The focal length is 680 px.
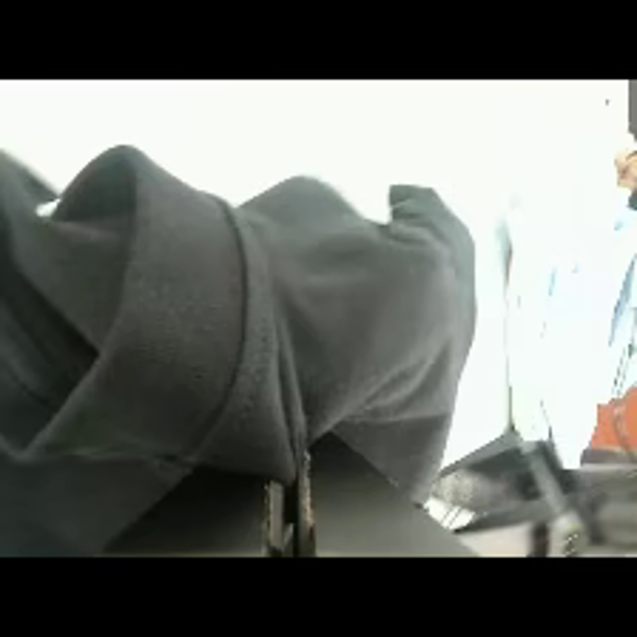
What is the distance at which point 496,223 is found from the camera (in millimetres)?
557

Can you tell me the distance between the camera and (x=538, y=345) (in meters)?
0.678

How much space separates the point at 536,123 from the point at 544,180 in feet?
0.191

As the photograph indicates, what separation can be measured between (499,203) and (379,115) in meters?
0.216

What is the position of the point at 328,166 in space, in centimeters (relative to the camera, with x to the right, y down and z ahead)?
(1.6, -8.2, 34.3)

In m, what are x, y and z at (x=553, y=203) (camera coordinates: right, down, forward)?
(0.244, -0.120, 0.651)

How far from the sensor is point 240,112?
0.925 ft

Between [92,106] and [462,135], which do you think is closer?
[92,106]

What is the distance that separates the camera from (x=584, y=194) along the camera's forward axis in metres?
0.680

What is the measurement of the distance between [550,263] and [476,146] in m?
0.187

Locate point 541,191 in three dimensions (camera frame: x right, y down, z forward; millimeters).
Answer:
(228, -128, 635)

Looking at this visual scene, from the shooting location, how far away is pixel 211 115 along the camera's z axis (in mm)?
268

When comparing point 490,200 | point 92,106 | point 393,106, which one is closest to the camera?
point 92,106

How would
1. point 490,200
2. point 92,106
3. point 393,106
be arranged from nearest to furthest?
1. point 92,106
2. point 393,106
3. point 490,200

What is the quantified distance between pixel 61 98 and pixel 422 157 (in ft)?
0.872

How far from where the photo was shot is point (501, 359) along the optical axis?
0.655m

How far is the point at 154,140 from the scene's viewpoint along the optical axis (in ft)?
0.806

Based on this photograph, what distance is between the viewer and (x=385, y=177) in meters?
0.394

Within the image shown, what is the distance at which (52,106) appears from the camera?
21.1 centimetres

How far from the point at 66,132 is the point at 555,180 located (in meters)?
0.559

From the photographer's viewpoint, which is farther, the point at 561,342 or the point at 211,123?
the point at 561,342
